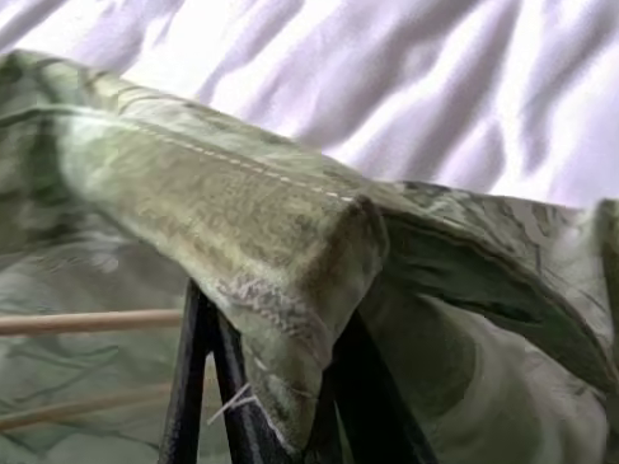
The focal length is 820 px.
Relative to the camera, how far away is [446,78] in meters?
0.364

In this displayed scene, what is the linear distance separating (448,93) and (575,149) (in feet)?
0.186

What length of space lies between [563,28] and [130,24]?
0.201 meters

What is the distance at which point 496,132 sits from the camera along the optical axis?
0.350 m

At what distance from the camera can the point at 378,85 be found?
36.9 centimetres

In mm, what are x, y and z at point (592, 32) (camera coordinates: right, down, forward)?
(111, -79, 353)

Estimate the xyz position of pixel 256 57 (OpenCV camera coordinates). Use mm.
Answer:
(-26, -80, 387)

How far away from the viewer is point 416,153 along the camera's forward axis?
35.5 cm

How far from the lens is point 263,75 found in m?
0.382

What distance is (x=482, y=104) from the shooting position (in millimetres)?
356

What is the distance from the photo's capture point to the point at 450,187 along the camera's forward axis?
347 mm

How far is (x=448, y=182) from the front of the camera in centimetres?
34.8

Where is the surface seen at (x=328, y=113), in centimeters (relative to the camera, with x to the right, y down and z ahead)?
(0.7, -5.1, 36.9)

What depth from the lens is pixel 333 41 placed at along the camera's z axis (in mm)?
380
